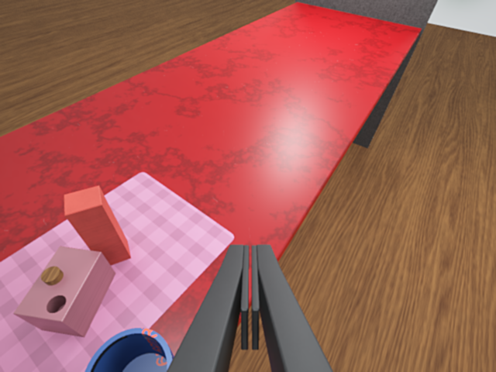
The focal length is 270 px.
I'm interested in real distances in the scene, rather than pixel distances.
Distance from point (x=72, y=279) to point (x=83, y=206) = 8.2 centimetres
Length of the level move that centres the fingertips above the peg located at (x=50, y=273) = 21.5 centimetres
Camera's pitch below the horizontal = 47°
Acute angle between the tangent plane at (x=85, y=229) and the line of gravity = 0°
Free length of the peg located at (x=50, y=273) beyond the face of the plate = 0.9 centimetres
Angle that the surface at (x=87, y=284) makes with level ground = 89°
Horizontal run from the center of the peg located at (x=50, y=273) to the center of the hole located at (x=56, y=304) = 3.1 centimetres
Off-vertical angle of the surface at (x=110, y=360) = 2°
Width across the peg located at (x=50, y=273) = 1.8 centimetres
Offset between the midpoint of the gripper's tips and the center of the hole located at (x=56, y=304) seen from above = 19.3 centimetres
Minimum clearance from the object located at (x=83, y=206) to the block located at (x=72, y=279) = 0.4 centimetres
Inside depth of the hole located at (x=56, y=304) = 2.2 centimetres
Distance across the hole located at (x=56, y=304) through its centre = 1.8 centimetres
